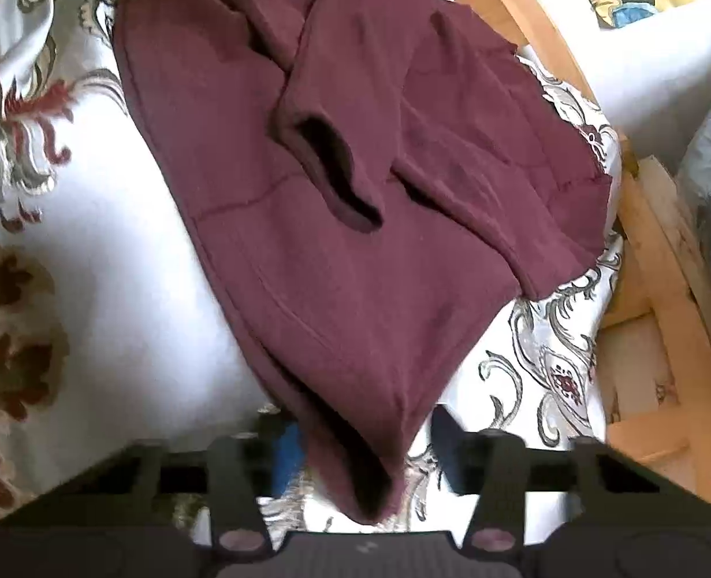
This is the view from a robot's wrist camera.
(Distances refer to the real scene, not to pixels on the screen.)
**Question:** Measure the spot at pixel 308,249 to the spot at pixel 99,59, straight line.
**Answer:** roughly 12.5cm

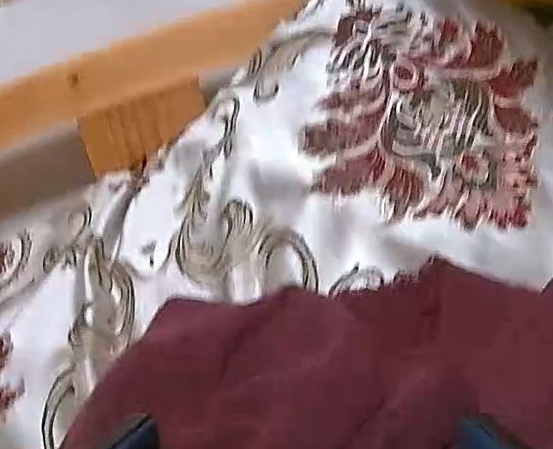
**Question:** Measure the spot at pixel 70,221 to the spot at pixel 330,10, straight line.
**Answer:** roughly 27.5cm

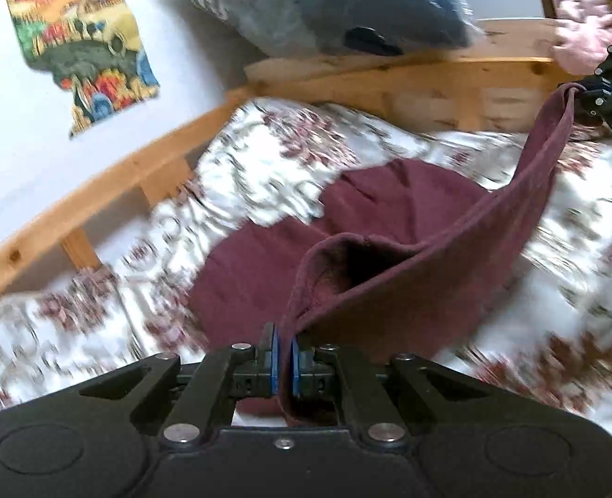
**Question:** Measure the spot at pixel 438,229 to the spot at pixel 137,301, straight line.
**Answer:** roughly 42.5cm

